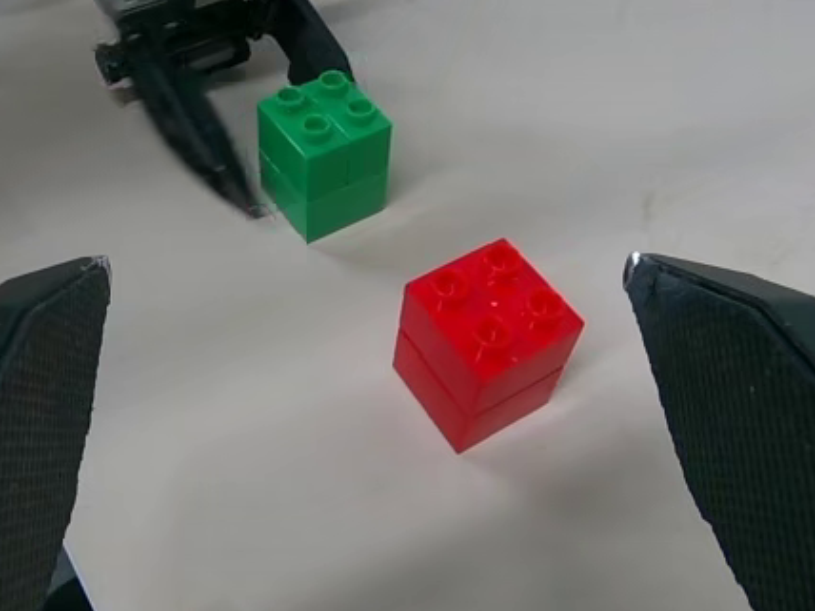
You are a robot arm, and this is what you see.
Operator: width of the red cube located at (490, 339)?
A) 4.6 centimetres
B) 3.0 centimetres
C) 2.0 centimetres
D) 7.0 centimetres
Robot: A
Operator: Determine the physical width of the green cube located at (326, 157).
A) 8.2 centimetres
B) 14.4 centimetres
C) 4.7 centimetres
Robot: C
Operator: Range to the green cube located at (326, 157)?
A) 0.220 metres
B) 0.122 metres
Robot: A
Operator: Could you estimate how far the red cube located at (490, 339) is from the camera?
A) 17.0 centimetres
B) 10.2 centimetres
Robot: A
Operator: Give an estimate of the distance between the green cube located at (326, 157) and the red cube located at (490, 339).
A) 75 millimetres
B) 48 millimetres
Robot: A
